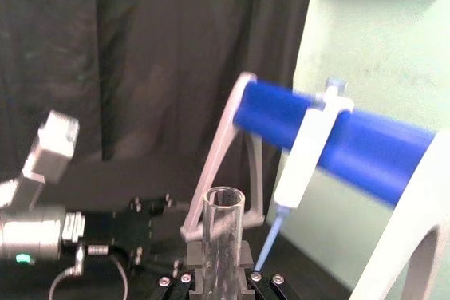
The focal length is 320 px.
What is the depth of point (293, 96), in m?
0.390
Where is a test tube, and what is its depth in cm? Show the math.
Location: (223, 202)
Opposite edges: (202, 250), (239, 252)
Span in pixels = sqrt((239 - 202)^2 + (252 - 250)^2) = 37 px
Actual span ≈ 1.6 cm
Distance from the camera = focal length * actual span / span in pixels = 320 * 1.6 / 37 = 13.8 cm
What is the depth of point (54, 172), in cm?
25.6
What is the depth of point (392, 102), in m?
0.669
